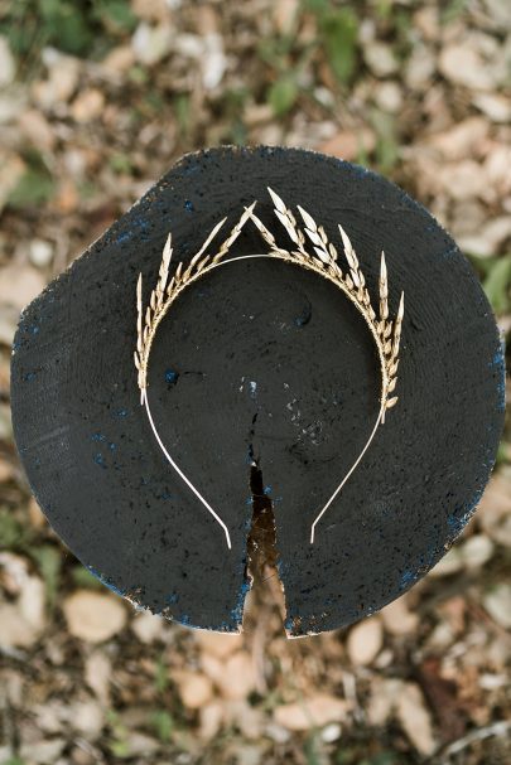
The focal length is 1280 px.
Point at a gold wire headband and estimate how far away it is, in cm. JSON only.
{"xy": [292, 256], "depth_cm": 64.9}
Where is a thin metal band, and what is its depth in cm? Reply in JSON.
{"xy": [351, 468], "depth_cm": 65.3}
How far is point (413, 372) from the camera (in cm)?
66.0
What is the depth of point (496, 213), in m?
0.941
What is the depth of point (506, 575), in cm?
88.8
